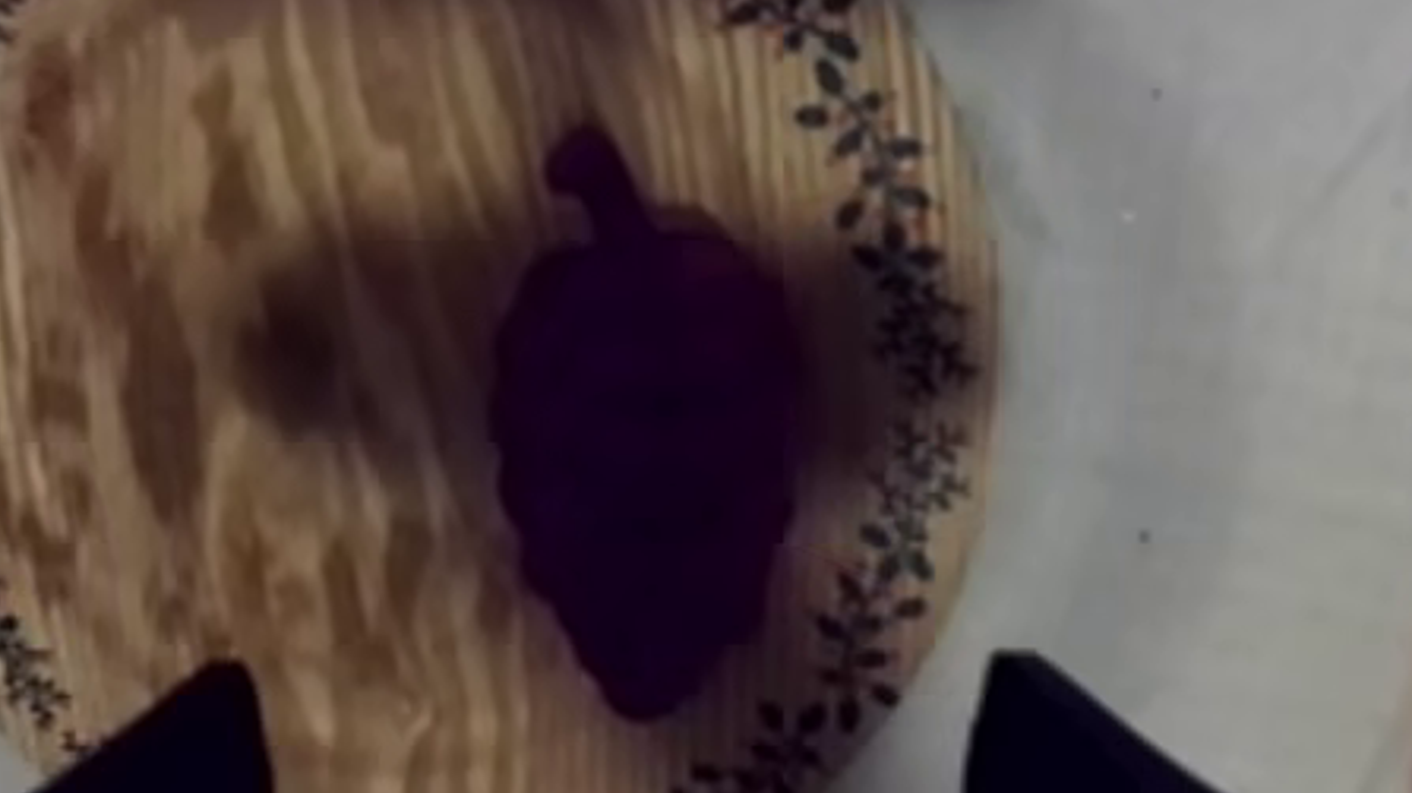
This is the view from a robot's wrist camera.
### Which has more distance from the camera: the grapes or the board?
The board is the more distant one.

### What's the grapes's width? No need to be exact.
Maybe 63 millimetres.

